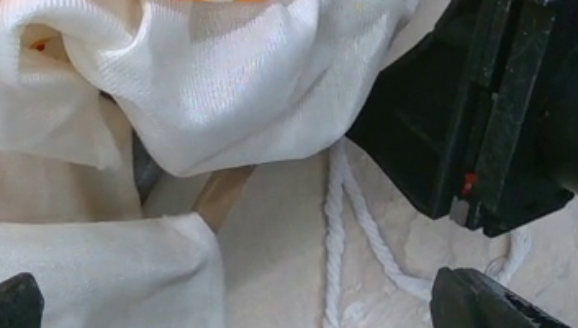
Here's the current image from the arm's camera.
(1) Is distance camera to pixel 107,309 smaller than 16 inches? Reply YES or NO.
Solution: YES
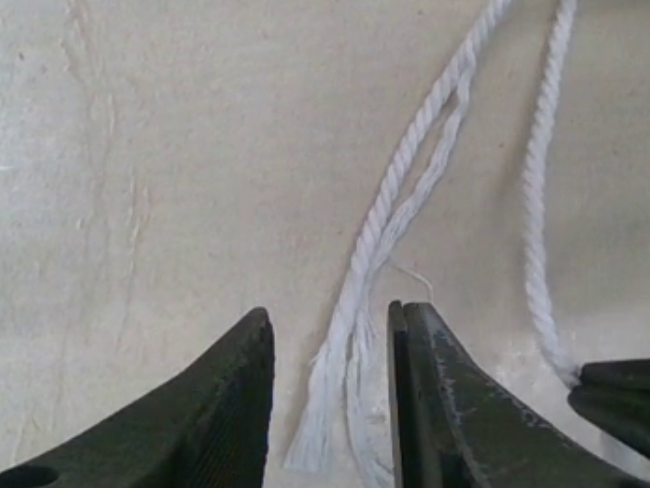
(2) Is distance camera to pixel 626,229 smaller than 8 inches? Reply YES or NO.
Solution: NO
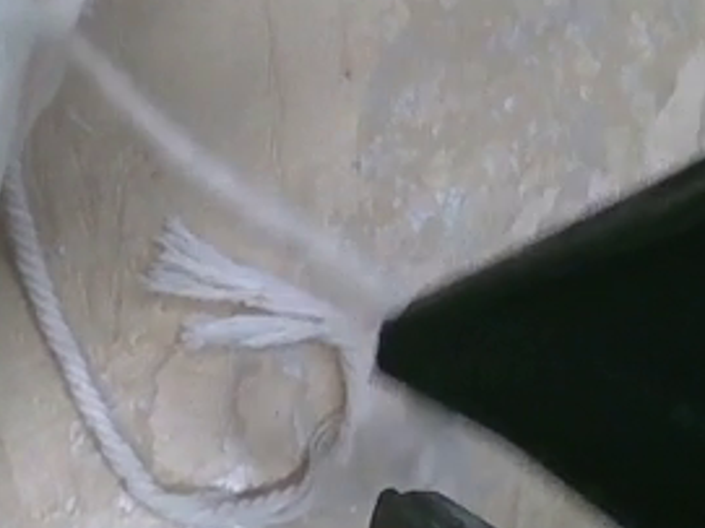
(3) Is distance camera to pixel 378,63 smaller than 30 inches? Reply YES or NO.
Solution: YES
